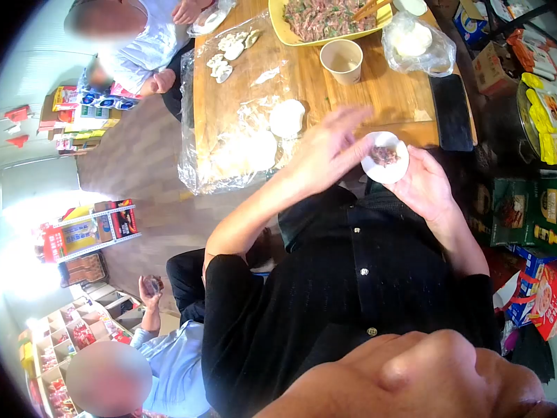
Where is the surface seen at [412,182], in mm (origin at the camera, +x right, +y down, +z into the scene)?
(207, -43, 286)

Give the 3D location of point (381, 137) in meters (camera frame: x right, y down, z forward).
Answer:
(0.153, -0.110, 0.285)

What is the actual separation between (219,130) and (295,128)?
199mm

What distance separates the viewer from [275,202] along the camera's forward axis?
282 millimetres

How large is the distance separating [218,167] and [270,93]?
0.704 ft

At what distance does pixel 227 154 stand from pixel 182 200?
49.71 inches

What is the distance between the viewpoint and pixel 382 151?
0.29 meters

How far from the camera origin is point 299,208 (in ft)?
1.76

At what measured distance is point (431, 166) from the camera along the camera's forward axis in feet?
0.79

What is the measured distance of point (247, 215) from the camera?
0.32 meters

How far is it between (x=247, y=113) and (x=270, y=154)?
0.383 ft

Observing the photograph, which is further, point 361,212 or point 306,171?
point 361,212

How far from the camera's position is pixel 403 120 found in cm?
33.1

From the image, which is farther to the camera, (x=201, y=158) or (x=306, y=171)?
(x=201, y=158)

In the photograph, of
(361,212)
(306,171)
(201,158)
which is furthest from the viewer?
(201,158)

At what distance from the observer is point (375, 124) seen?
0.35 metres

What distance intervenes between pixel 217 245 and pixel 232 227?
4.6cm

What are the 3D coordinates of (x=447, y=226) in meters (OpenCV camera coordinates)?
(0.264, 0.027, 0.259)

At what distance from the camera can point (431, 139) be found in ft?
1.02

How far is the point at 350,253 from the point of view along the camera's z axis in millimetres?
294

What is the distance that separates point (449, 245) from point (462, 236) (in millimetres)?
27

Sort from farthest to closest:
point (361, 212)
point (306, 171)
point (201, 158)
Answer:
point (201, 158) → point (361, 212) → point (306, 171)
